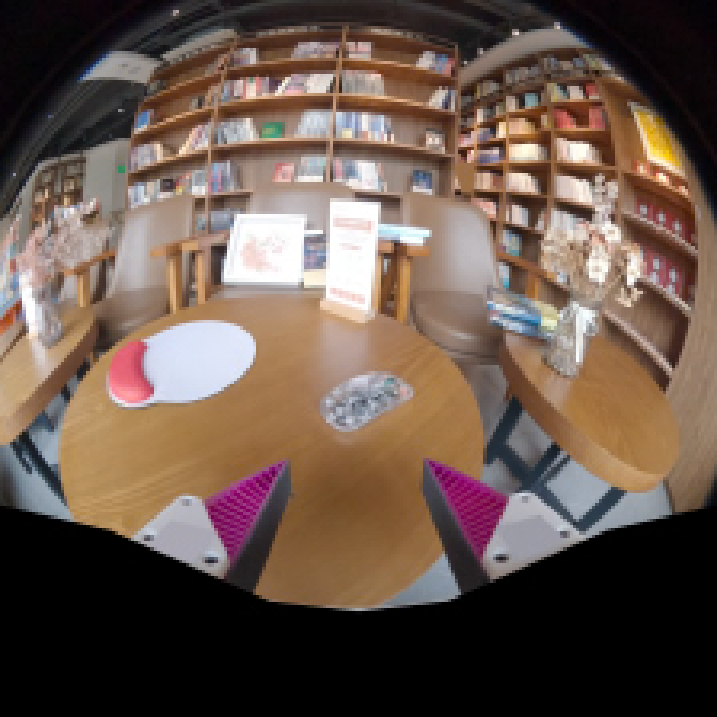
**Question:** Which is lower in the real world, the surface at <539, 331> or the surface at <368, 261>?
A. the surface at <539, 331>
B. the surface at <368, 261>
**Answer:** A

